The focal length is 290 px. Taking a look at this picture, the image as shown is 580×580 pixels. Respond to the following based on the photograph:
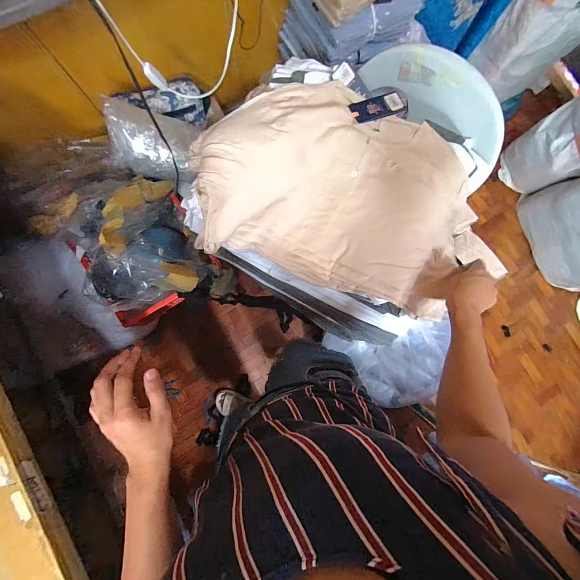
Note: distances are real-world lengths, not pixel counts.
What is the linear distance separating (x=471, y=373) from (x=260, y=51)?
102.8 centimetres

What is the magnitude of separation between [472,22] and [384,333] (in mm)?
1245

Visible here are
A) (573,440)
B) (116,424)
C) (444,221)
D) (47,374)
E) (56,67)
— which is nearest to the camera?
(116,424)

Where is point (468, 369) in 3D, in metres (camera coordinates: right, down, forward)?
(0.235, 0.106, 0.377)

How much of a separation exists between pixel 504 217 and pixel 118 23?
5.191 feet

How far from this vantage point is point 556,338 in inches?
49.63

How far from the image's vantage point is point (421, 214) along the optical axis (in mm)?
533

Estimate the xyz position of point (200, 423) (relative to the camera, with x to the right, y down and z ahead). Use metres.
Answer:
(-0.371, 0.551, 1.182)

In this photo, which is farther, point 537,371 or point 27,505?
point 537,371

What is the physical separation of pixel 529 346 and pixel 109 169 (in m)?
1.762

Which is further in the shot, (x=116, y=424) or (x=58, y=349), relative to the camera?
(x=58, y=349)

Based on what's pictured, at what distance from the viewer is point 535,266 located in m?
1.312

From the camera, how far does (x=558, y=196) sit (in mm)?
1140

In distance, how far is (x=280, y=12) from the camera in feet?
2.672

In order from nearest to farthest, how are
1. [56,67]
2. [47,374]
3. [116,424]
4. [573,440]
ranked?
[116,424] → [56,67] → [47,374] → [573,440]

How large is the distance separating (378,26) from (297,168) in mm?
506

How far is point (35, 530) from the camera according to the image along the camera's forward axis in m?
0.358

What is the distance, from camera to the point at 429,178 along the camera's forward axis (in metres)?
0.540

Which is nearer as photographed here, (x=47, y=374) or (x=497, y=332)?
(x=47, y=374)

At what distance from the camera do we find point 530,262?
1.314 m

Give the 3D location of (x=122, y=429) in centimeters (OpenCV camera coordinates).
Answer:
(-16.8, 14.0, 28.7)

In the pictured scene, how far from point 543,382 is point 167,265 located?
1.592 m

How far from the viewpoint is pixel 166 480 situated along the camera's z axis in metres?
0.306
